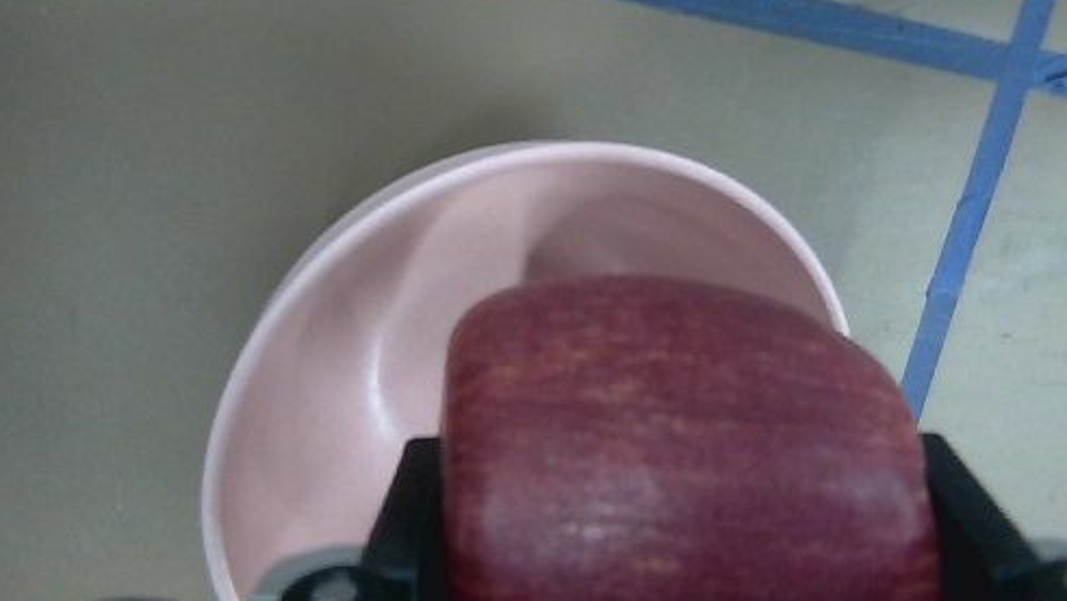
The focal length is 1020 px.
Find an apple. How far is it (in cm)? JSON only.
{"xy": [692, 528], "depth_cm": 11.7}
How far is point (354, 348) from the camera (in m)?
0.221
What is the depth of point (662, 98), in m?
0.232
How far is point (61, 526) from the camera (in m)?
0.215
